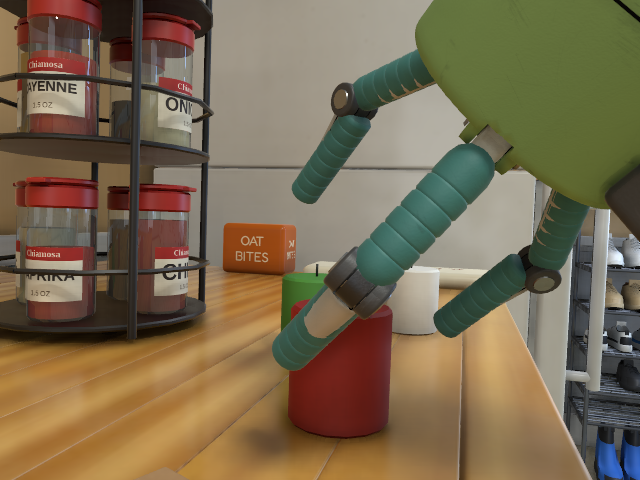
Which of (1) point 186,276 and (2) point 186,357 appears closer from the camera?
(2) point 186,357

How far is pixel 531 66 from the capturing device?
11.8 cm

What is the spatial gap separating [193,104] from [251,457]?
3.117 feet

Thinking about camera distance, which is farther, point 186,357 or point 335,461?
point 186,357

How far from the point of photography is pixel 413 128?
36.51 inches

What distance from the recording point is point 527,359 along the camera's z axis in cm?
33.9

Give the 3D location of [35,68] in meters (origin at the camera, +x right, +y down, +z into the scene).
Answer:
(-0.185, -0.111, 0.338)

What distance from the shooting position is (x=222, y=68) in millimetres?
1023

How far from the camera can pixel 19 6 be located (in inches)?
15.69

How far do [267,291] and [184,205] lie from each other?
9.06 inches

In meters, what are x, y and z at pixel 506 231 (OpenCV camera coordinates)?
(0.319, -0.015, 0.891)

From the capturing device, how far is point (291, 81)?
986 millimetres

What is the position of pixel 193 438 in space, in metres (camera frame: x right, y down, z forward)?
(-0.049, 0.077, 0.203)

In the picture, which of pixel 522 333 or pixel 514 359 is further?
pixel 522 333

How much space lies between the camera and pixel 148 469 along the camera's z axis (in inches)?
6.99

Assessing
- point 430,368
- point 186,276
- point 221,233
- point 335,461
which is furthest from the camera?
point 221,233

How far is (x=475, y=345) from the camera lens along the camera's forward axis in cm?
37.3

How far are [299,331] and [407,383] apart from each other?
0.453ft

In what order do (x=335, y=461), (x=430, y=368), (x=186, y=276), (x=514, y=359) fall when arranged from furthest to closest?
(x=186, y=276)
(x=514, y=359)
(x=430, y=368)
(x=335, y=461)

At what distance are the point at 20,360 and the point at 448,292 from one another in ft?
1.577

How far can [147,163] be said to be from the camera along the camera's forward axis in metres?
0.471

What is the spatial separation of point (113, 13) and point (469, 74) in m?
0.368

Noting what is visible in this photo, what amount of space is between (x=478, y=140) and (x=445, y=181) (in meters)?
0.014
